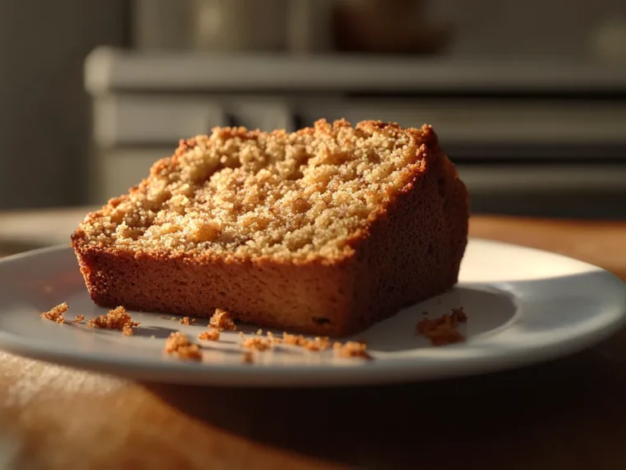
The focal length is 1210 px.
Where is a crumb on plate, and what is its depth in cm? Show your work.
Location: (443, 327)
Opposite edges: (417, 332), (466, 320)
Apparent span = √((466 − 417)² + (332 − 320)²) = 50 px
True span ≈ 1.4 cm
Distance from the camera = focal length × true span ÷ apparent span = 1210 × 1.4 ÷ 50 = 33.9 cm
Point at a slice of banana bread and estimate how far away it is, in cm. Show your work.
Location: (283, 228)
Opposite edges: (75, 248), (468, 208)
Apparent span = √((468 − 75)² + (248 − 208)²) = 395 px
True span ≈ 12.1 cm
Distance from the camera = focal length × true span ÷ apparent span = 1210 × 12.1 ÷ 395 = 37.1 cm
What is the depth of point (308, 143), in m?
0.41
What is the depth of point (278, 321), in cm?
34.4
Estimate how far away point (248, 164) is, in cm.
41.1
